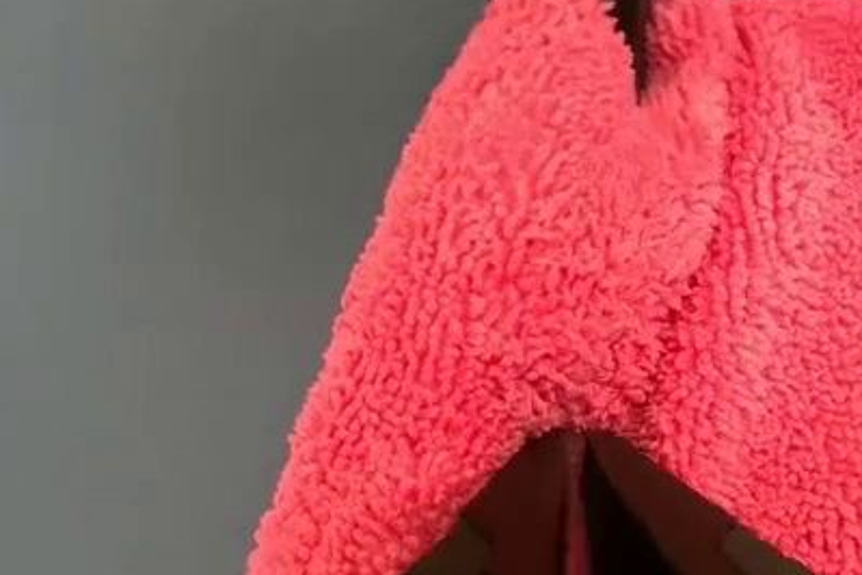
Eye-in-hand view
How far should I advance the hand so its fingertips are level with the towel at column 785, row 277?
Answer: 2.1 centimetres
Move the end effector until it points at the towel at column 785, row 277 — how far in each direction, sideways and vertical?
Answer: 3.8 centimetres right; 2.4 centimetres up
